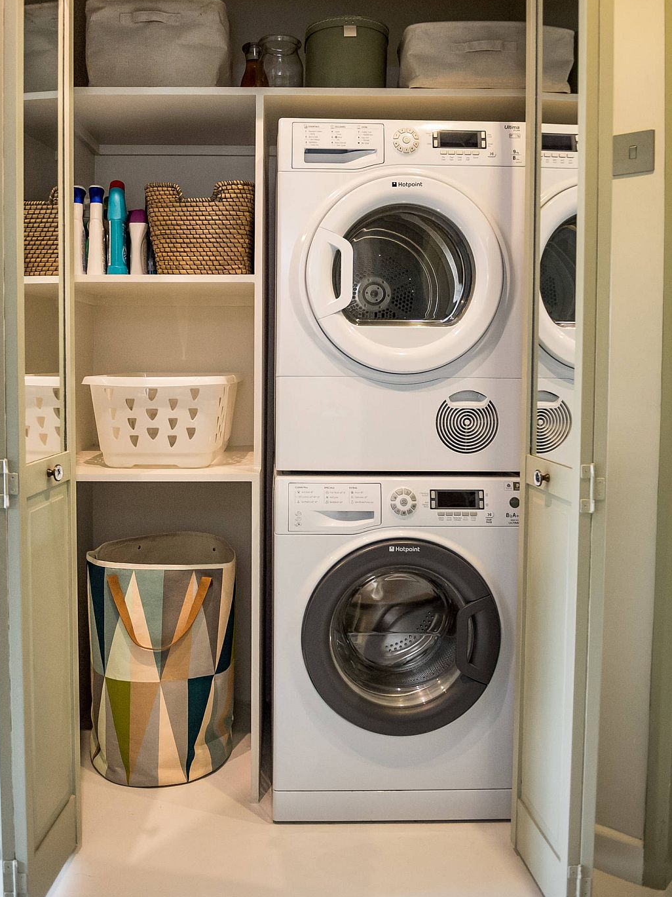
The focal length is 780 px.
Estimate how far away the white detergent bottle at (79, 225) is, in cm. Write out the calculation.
Edge pixels: (79, 186), (79, 275)
Real size: about 24.4 cm
Size in pixels = 275 - 186 = 89 px
Distance = focal length * real size / size in pixels = 780 * 24.4 / 89 = 213.8 cm
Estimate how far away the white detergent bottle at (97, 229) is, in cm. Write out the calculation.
Edge pixels: (96, 185), (95, 274)
Real size: about 24.2 cm
Size in pixels = sqrt((96 - 95)^2 + (274 - 185)^2) = 89 px
Distance = focal length * real size / size in pixels = 780 * 24.2 / 89 = 212.1 cm
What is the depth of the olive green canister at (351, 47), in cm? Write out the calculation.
Edge pixels: (304, 50), (387, 50)
Real size: about 22.2 cm
Size in pixels = 387 - 304 = 83 px
Distance = focal length * real size / size in pixels = 780 * 22.2 / 83 = 208.6 cm
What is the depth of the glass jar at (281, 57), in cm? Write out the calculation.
Edge pixels: (281, 34), (281, 87)
Real size: about 14.6 cm
Size in pixels = 87 - 34 = 53 px
Distance = focal length * real size / size in pixels = 780 * 14.6 / 53 = 214.9 cm
